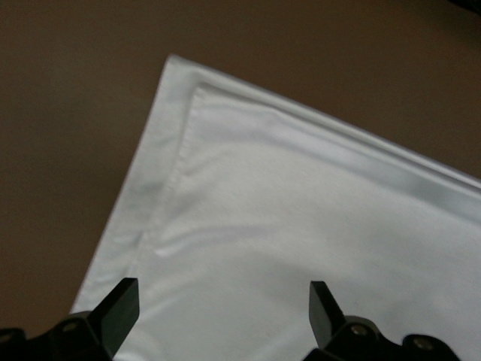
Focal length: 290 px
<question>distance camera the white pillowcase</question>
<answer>The depth is 308 millimeters.</answer>
